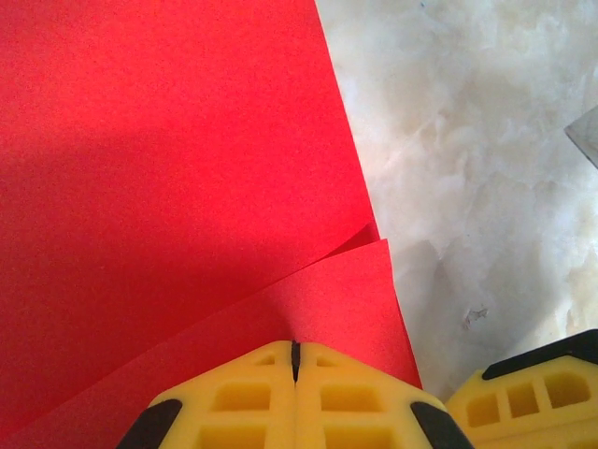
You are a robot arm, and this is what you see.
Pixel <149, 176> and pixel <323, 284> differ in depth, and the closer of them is pixel <149, 176>.
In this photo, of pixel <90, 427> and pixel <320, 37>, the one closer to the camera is pixel <90, 427>.
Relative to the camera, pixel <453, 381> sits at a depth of 13.0 centimetres.
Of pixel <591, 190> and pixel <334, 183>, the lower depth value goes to pixel <334, 183>.
